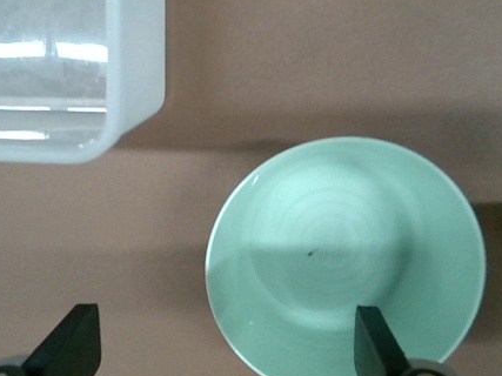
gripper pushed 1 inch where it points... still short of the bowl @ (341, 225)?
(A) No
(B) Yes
B

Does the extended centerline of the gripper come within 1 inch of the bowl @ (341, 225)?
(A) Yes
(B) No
B

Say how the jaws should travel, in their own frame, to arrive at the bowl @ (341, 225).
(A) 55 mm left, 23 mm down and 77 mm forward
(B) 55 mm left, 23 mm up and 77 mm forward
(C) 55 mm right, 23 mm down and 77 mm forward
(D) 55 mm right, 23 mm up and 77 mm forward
D

